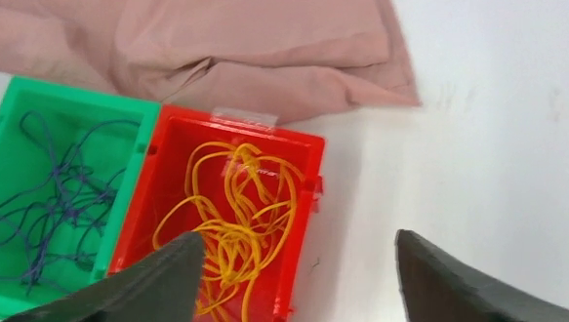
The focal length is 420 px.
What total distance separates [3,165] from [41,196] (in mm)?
47

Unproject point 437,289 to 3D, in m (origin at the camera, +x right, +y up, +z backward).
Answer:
(0.038, -0.032, -0.101)

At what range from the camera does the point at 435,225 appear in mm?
328

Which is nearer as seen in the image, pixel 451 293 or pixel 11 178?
pixel 451 293

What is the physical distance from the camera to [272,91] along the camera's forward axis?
13.87 inches

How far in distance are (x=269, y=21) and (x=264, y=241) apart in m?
0.19

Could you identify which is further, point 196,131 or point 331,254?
point 331,254

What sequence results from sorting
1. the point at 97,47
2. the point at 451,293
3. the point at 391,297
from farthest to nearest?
the point at 97,47
the point at 391,297
the point at 451,293

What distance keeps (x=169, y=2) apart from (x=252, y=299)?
0.27 meters

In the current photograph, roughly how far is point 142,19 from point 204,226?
0.21m

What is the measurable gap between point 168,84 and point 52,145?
0.11m

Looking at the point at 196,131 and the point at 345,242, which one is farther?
the point at 345,242

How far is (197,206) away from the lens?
0.32 meters

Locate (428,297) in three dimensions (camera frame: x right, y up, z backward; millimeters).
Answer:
(39, -36, -109)

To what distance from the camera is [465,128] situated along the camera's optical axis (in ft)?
1.15

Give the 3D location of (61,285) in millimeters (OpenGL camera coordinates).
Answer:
(-183, -103, -346)

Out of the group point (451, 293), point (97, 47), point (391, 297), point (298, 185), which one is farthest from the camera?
point (97, 47)

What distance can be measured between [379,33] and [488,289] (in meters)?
0.30

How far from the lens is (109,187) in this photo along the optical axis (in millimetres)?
365

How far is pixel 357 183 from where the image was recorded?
13.62 inches

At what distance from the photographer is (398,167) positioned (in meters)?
0.35

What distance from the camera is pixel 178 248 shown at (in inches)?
4.83

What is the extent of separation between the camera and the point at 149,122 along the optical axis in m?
0.30
